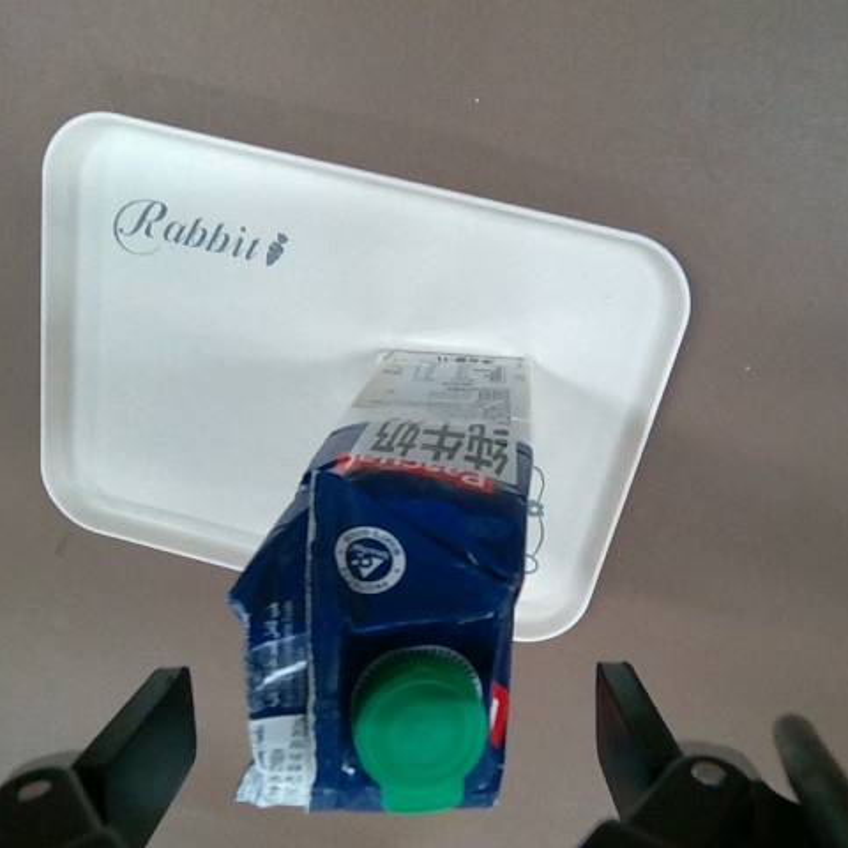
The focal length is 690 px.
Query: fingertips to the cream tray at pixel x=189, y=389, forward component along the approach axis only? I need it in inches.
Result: Around 8.1 in
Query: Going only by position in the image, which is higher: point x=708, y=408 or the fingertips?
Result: Point x=708, y=408
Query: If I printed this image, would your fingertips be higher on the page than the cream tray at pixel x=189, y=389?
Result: No
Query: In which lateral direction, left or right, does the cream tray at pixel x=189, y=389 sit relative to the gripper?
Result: Left
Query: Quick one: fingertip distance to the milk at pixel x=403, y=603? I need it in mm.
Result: Around 20 mm
